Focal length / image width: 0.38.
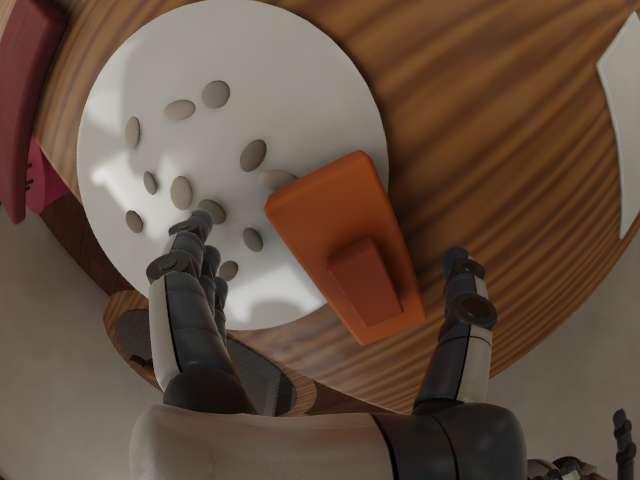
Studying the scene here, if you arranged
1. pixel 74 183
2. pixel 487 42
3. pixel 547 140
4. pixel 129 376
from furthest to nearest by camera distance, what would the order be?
1. pixel 129 376
2. pixel 74 183
3. pixel 547 140
4. pixel 487 42

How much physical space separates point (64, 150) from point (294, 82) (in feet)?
0.75

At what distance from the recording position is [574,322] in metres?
1.31

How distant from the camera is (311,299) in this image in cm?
17.8

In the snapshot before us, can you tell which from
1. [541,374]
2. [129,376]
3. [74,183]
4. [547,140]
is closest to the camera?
[547,140]

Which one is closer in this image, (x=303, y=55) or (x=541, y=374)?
(x=303, y=55)

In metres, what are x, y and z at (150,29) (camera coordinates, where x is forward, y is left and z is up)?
(0.084, 0.110, 0.136)

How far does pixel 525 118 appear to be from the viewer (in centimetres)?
11.3

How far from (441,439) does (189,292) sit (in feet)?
0.22

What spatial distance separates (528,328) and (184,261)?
0.37 m

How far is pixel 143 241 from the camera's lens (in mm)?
156

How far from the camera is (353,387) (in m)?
0.26

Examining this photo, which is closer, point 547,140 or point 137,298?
point 547,140

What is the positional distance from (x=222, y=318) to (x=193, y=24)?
172mm

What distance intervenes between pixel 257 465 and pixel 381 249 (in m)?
0.12

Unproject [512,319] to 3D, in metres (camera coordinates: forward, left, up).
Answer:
(0.209, -0.226, -0.093)

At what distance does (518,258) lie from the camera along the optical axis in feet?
0.55

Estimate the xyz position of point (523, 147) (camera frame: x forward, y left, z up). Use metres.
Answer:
(0.124, -0.151, 0.068)

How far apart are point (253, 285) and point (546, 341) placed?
281.9cm

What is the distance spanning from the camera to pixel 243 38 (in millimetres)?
94

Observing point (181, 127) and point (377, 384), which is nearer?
point (181, 127)

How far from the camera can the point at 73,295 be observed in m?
1.04

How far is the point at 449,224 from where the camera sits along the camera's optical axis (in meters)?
0.16
